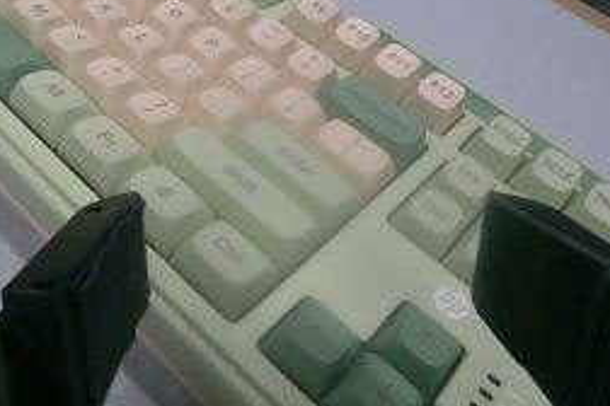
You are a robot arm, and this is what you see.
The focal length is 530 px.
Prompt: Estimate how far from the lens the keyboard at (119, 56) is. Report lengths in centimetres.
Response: 17.1 cm

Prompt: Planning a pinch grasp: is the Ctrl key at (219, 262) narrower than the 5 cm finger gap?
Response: yes

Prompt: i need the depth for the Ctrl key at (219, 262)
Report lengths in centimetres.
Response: 12.7 cm

